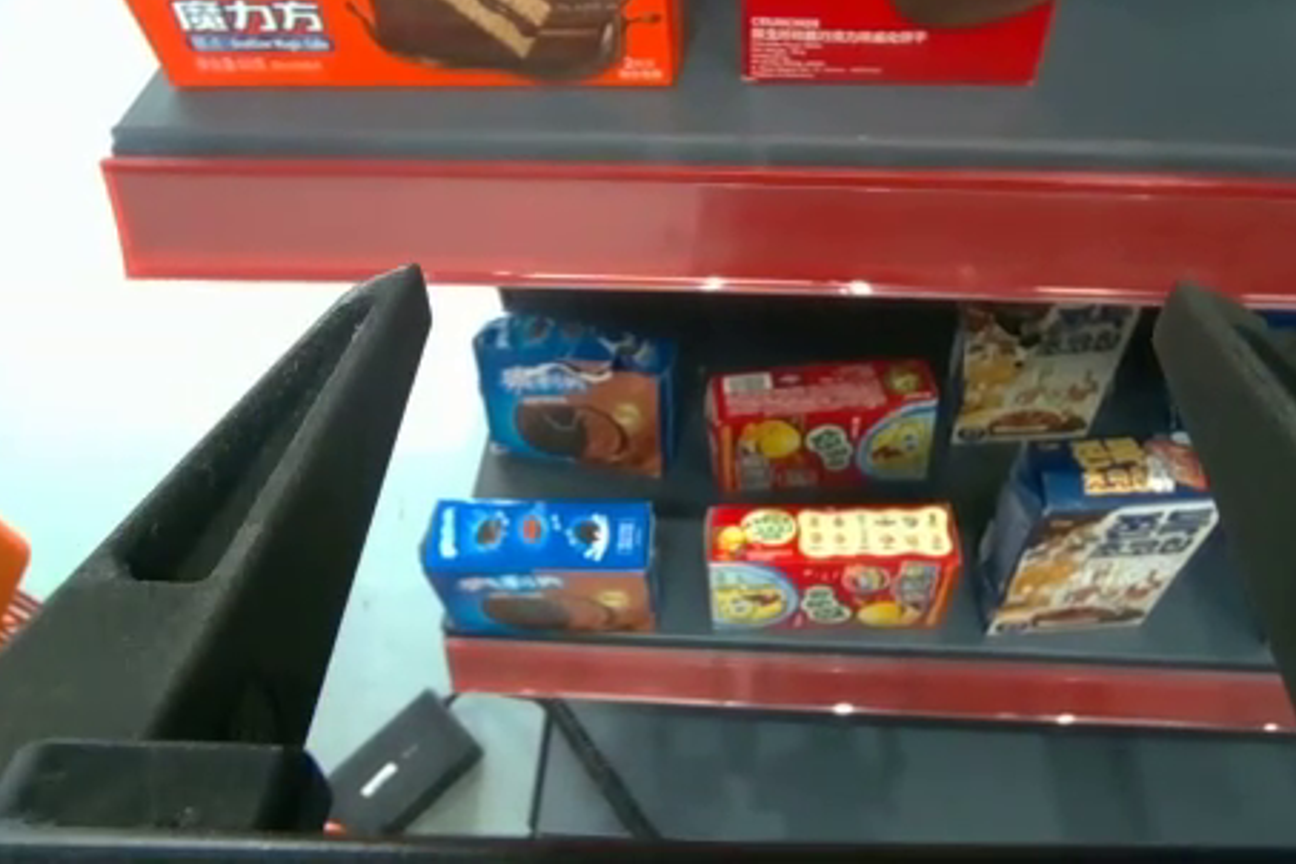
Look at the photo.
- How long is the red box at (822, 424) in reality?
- Roughly 137 mm.
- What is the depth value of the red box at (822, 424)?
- Roughly 583 mm.
